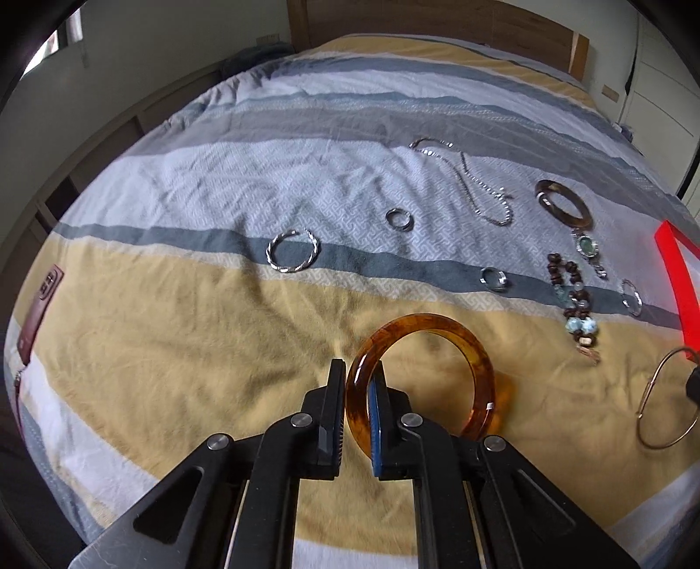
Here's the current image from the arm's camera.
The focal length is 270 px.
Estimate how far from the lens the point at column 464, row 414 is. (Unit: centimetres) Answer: It's about 12.7 cm away.
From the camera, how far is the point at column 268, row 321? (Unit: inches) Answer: The point at column 268, row 321 sits about 6.4 in away.
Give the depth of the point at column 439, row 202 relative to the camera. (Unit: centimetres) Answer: Maybe 21.6 cm.
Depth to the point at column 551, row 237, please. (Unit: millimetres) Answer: Depth: 193 mm.
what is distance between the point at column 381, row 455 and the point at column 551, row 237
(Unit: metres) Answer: Estimated: 0.234 m.
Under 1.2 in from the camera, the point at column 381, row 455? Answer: Nope
